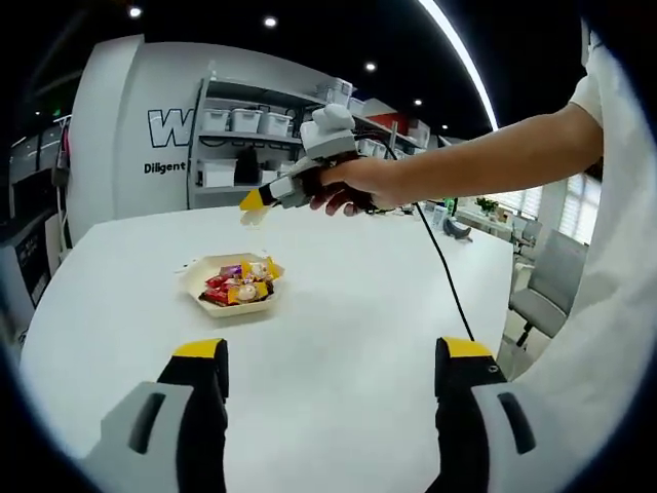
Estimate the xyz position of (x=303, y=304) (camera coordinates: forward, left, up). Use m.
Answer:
(0.400, 0.056, -0.110)

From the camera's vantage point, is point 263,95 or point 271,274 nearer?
point 271,274

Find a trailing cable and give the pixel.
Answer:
(448,271)

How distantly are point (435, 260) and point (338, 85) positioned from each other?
2.67 m

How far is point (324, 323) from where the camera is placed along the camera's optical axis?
35.9 centimetres

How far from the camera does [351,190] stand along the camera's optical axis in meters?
0.30

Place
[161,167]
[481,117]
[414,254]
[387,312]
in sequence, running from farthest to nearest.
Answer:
[481,117]
[161,167]
[414,254]
[387,312]

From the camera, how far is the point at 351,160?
0.859 ft

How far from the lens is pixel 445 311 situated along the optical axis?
0.43 meters

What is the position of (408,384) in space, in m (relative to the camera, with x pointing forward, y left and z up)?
(0.247, -0.105, -0.194)

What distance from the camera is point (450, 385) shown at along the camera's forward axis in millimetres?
64

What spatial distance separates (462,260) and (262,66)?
312.1cm

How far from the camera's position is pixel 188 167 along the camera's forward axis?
2.01m

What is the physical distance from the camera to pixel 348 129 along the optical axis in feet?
0.83

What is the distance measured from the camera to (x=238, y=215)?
90.8 cm

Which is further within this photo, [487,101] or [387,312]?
[487,101]

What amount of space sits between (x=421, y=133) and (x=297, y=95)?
11.448 ft

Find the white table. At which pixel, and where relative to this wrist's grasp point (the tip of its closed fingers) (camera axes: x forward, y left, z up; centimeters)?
(349,338), offset (20.6, -2.9, -9.9)

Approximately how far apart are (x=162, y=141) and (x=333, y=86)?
2213mm
